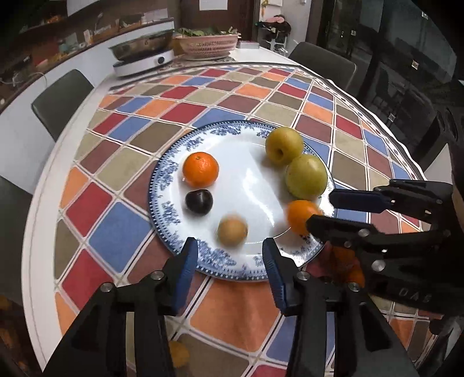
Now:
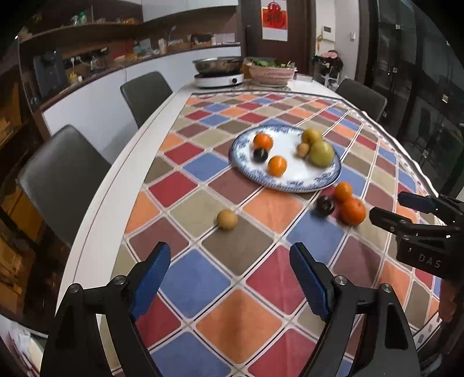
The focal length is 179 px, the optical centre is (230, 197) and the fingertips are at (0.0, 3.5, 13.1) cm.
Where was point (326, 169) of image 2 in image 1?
[316, 200]
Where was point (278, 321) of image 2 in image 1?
out of view
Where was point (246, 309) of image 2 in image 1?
out of view
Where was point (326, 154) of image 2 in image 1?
[316, 178]
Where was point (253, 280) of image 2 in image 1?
out of view
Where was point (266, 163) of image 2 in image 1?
[209, 221]
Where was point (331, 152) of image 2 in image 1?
[323, 171]
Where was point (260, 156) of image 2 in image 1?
[198, 204]
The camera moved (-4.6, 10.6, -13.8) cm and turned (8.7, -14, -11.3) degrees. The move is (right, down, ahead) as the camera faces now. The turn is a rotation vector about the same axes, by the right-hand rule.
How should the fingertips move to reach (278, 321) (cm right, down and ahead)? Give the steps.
Same point in image 1: out of view, so can't triangulate
Depth by eye ≈ 15.1 cm
Right of the camera ≈ 5.2 cm
Down from the camera ≈ 13.2 cm
Offset = (right, down, depth) - fingertips = (5.2, 13.2, 15.1) - (0.0, 3.5, 13.1) = (5.2, 9.7, 2.0) cm
Between the fingers? no
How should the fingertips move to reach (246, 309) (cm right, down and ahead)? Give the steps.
Same point in image 1: out of view, so can't triangulate
Depth by eye ≈ 16.3 cm
Right of the camera ≈ 1.7 cm
Down from the camera ≈ 12.0 cm
Offset = (right, down, depth) - fingertips = (1.7, 12.0, 16.3) - (0.0, 3.5, 13.1) = (1.7, 8.5, 3.2) cm
Between the fingers? no
